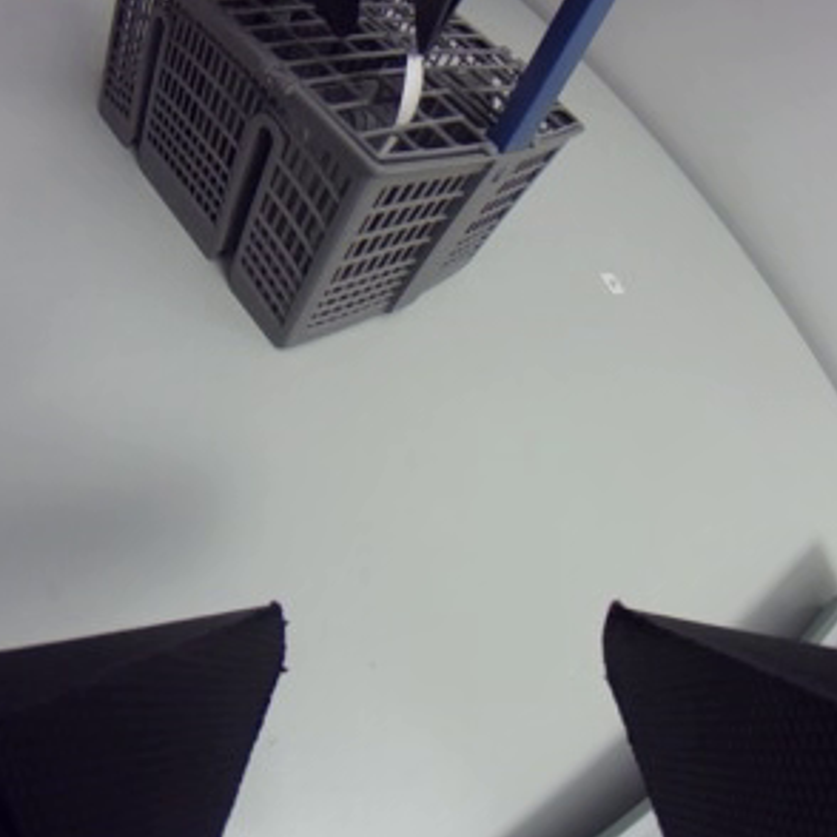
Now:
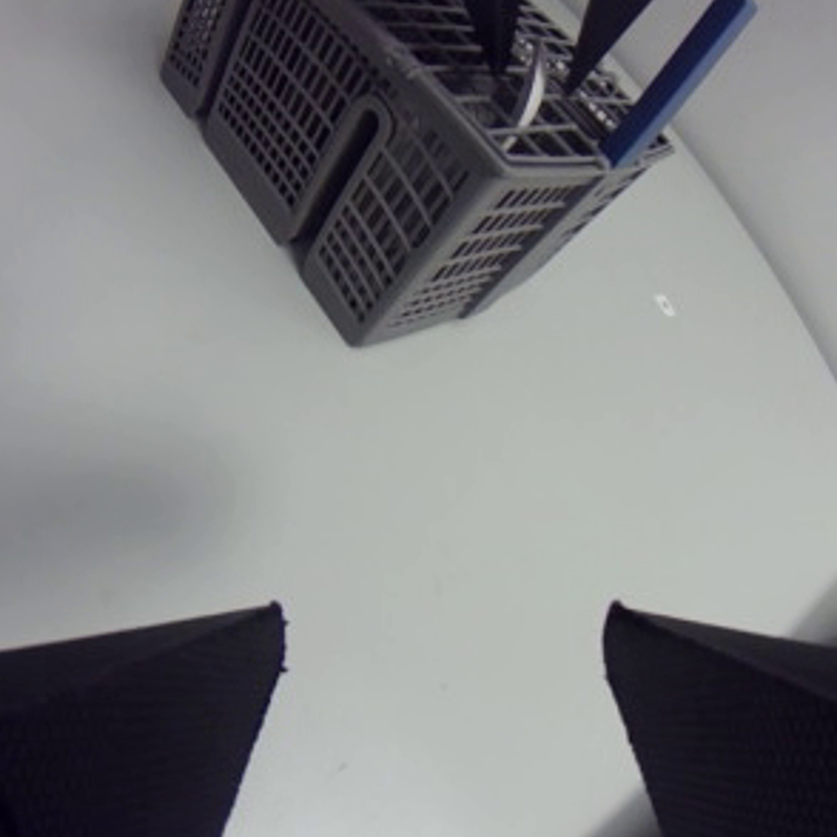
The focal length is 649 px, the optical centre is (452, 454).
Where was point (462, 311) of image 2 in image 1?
[387, 306]
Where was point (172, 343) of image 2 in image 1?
[110, 359]
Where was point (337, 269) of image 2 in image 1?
[257, 277]
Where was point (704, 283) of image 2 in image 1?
[658, 257]
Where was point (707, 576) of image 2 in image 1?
[659, 548]
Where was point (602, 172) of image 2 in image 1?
[491, 158]
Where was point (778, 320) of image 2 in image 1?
[742, 289]
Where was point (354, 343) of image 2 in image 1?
[280, 345]
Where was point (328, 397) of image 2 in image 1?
[256, 397]
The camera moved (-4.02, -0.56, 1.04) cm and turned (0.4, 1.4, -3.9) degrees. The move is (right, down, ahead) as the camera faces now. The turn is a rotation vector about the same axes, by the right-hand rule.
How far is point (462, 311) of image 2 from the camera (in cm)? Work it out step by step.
In image 1: (387, 306)
Lens distortion: small
Corrected for the turn = (387, 306) rotated by (-0.4, -1.4, 3.9) degrees = (381, 306)
Disparity in x = 381 - 462 = -81 px
Pixels from centre = 381 - 452 = -71 px
Depth = (focal length · move right - pixels from centre · move ahead) / disparity = (649 · (-4.02) - (-71) · 1.04) / (-81) = (-2608.98 - (-73.84)) / (-81) = -2535.14 / (-81) = 31.3 cm
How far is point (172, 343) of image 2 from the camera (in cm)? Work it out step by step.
In image 1: (110, 359)
Lens distortion: too large to triangulate
Estimated depth ≈ 23.9 cm
